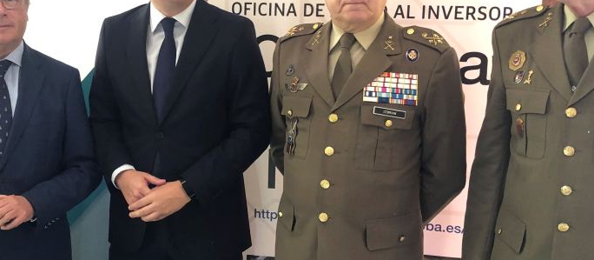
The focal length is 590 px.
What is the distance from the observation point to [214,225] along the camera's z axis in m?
2.24

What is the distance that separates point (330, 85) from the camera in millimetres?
2071

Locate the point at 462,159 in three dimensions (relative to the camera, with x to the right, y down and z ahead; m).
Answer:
(0.56, 0.10, 2.13)

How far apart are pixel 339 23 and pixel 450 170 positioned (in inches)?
24.6

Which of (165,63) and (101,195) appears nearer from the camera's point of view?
(165,63)

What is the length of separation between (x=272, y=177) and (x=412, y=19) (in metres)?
1.02

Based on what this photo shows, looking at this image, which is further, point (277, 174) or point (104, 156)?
point (277, 174)

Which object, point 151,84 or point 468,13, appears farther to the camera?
point 468,13

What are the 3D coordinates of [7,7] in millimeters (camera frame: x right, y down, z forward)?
(-1054, -448, 2040)

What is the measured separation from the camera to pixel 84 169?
2.16m

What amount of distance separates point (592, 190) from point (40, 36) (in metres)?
2.54

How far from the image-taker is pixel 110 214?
2.27 metres

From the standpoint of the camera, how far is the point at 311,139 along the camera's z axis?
2083 mm

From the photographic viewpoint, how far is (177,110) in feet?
7.15

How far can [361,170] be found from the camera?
2.03 m

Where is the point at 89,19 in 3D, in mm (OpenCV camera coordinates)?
(-1066, -569, 2938)

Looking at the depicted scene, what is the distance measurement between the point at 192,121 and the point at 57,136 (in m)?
0.52

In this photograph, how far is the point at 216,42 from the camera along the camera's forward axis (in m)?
2.25

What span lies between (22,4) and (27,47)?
174 mm

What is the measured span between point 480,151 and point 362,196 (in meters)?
0.42

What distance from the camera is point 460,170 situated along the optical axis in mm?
2124
